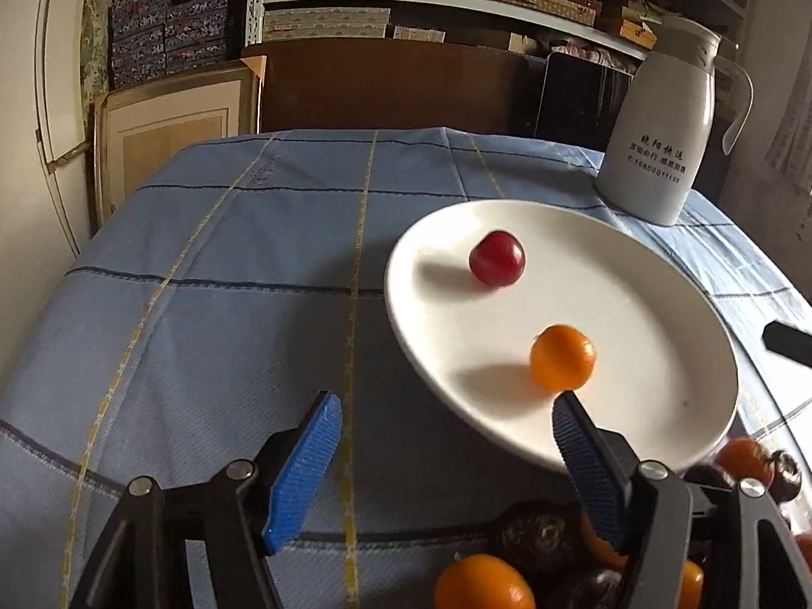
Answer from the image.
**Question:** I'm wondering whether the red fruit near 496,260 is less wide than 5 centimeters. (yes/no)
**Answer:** yes

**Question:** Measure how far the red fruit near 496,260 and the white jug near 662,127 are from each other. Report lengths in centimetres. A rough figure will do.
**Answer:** 33 centimeters

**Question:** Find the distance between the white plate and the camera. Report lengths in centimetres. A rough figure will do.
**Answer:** 22 centimeters

